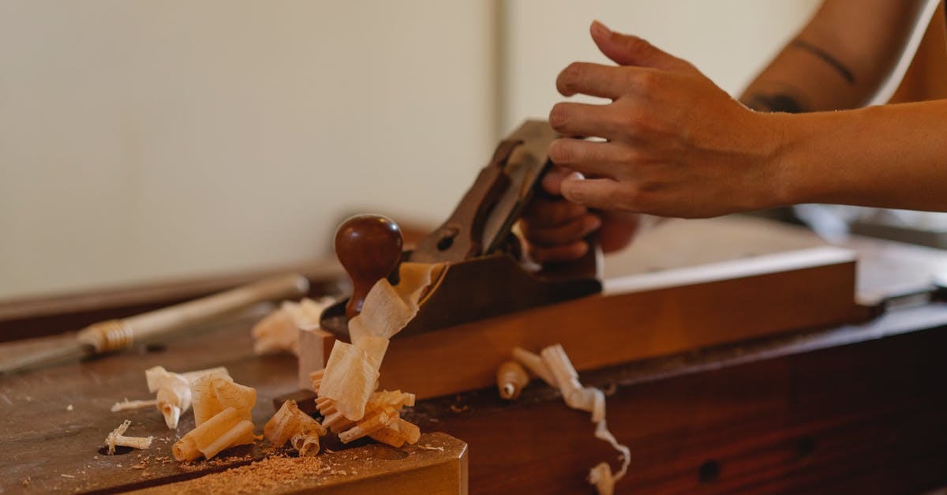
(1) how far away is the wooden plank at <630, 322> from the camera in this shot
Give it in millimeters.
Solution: 833 mm, roughly.
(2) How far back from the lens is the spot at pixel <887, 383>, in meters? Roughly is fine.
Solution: The depth is 0.89 m.
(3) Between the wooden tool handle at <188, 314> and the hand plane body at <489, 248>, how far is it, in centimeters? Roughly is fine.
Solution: I'd say 27 cm.
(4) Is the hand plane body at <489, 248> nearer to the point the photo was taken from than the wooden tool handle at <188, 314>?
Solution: yes
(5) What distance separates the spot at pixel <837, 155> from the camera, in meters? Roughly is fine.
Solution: The spot at pixel <837, 155> sits about 0.69 m away.
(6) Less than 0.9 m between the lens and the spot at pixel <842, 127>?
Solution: yes
